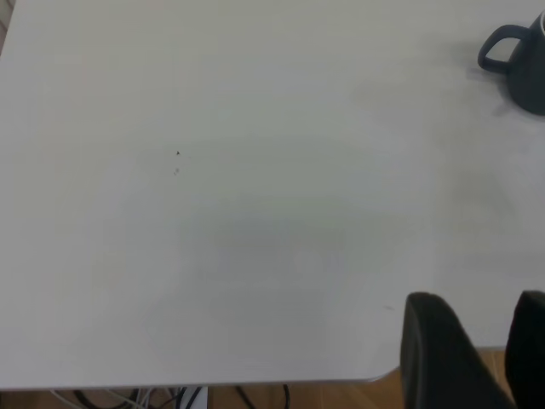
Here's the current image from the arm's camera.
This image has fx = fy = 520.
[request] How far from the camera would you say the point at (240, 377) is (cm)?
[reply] I'd say 45.8 cm.
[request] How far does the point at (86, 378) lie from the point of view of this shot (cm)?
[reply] 46.2 cm or so.
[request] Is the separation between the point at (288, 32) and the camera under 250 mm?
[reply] No.
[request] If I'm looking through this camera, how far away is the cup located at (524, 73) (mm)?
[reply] I'd say 531 mm.
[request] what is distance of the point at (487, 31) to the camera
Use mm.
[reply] Looks like 614 mm.
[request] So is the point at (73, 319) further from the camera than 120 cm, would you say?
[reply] No.
